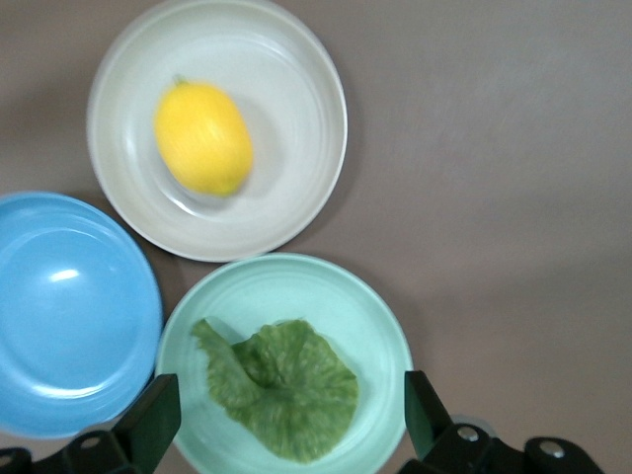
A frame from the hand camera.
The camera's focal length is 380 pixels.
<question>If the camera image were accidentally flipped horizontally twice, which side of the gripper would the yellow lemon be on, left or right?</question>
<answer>Left</answer>
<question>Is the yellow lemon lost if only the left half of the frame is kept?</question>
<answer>No</answer>
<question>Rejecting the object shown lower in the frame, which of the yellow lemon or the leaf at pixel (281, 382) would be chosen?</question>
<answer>The yellow lemon</answer>
